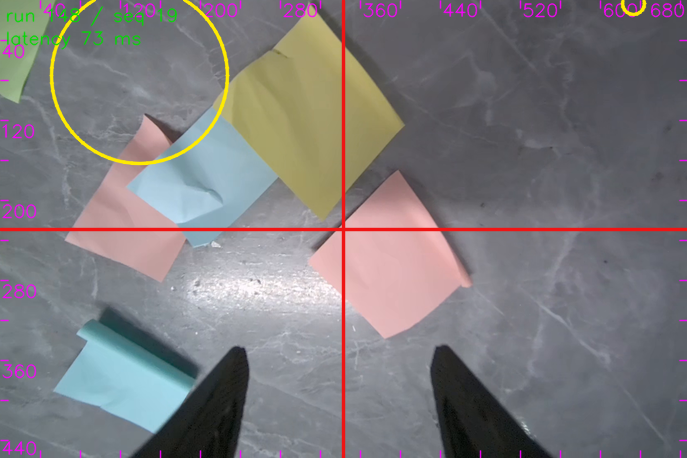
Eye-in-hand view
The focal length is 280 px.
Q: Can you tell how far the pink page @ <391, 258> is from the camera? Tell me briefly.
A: Depth: 168 mm.
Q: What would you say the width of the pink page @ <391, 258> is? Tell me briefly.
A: That'd be about 70 mm.
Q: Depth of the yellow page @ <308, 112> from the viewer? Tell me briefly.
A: Roughly 149 mm from the viewpoint.
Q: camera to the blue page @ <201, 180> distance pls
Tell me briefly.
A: The depth is 157 mm.
